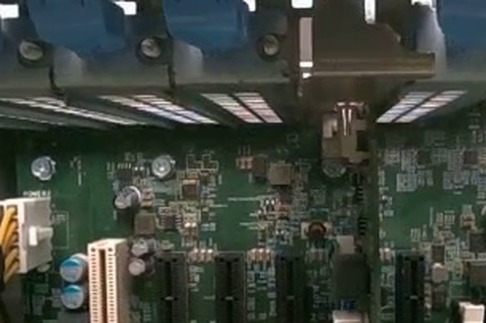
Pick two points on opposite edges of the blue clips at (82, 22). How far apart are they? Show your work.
Physical size ≈ 1.3 cm
Edges: (33, 24), (124, 21)
Size in the image = √((124 - 33)² + (24 - 21)²) = 91 px
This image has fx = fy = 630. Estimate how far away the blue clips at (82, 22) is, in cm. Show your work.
Depth = focal length · physical size / size in the image = 630 · 1.3 / 91 = 9.0 cm
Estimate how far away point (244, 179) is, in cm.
21.6
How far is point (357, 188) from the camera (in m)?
0.214
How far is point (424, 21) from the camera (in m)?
0.105
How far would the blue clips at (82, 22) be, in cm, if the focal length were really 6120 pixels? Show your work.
Depth = focal length · physical size / size in the image = 6120 · 1.3 / 91 = 87.4 cm
